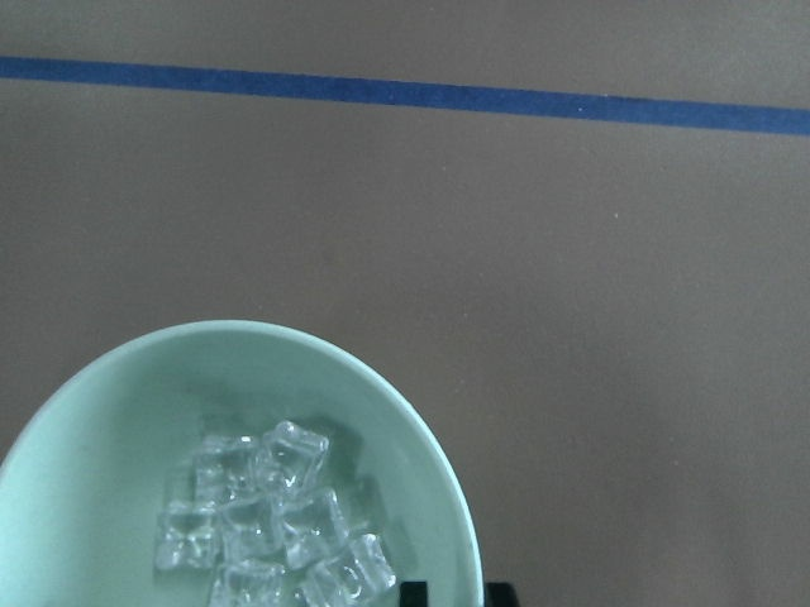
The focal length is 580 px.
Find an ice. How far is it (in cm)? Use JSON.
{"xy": [186, 525], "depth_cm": 19.4}
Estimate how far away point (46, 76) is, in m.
0.245
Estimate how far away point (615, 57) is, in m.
0.216
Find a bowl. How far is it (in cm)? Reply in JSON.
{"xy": [85, 471], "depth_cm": 17.6}
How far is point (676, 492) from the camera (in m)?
0.190
